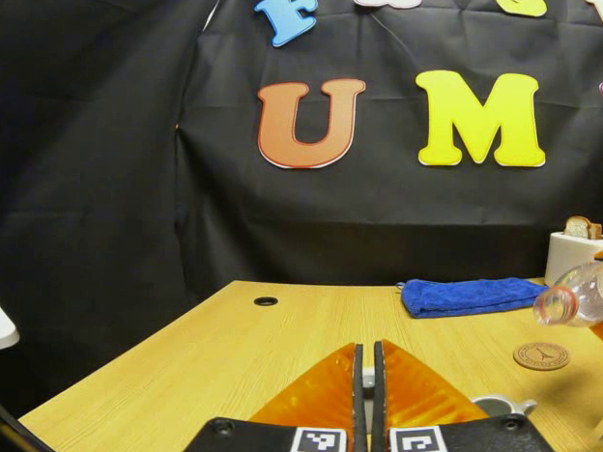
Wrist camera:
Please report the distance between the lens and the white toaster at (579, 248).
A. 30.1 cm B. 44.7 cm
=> B. 44.7 cm
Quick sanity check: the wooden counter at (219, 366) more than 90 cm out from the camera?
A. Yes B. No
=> B. No
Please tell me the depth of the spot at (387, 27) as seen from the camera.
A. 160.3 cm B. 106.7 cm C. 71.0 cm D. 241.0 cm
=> C. 71.0 cm
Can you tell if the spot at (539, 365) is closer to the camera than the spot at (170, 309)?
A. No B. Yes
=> B. Yes
